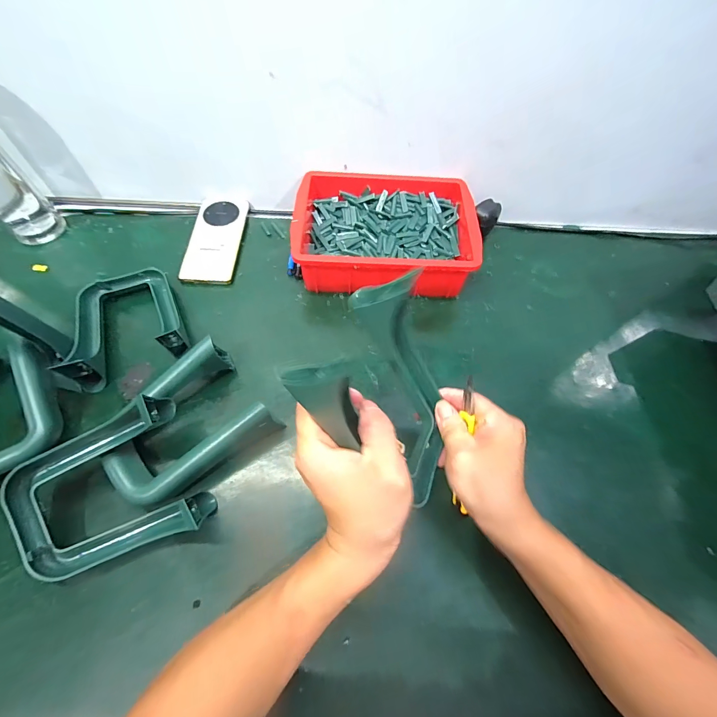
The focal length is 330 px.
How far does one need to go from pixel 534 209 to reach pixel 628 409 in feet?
1.110

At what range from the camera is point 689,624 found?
1.018 feet

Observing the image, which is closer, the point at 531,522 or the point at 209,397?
the point at 531,522

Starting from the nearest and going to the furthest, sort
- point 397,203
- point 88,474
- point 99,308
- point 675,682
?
1. point 675,682
2. point 88,474
3. point 99,308
4. point 397,203

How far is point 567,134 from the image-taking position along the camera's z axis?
1.579ft

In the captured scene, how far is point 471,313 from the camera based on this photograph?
475 mm

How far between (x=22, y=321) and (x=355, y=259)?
0.361 metres

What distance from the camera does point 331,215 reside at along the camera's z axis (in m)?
0.521

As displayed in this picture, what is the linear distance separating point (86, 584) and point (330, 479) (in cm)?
28.2

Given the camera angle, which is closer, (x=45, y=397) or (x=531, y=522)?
(x=531, y=522)

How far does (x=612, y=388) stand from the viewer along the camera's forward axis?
42.3 cm

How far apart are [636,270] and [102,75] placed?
868 mm

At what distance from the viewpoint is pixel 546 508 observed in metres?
0.362

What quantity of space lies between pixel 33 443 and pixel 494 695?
0.496 metres

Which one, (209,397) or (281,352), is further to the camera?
(281,352)

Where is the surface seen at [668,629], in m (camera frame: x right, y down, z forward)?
(0.221, 0.193, 0.236)

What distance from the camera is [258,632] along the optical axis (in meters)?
0.213

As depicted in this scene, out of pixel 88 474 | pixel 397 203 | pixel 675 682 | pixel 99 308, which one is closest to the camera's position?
pixel 675 682

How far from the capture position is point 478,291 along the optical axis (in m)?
0.492

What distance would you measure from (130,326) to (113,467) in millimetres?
194

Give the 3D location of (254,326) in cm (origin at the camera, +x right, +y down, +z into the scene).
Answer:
(-14.2, -4.4, 45.8)

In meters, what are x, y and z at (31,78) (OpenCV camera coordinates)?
(-0.445, -0.381, 0.460)

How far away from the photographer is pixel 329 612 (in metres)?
0.215
